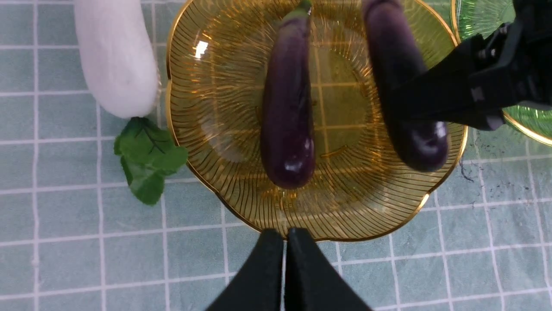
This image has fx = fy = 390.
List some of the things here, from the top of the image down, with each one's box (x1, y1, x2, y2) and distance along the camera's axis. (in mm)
- amber glass plate: [166, 0, 466, 241]; 341 mm
- white eggplant: [74, 0, 160, 119]; 281 mm
- green leaf: [116, 117, 188, 175]; 297 mm
- green leaf: [114, 136, 122, 156]; 298 mm
- green leaf: [120, 157, 165, 206]; 289 mm

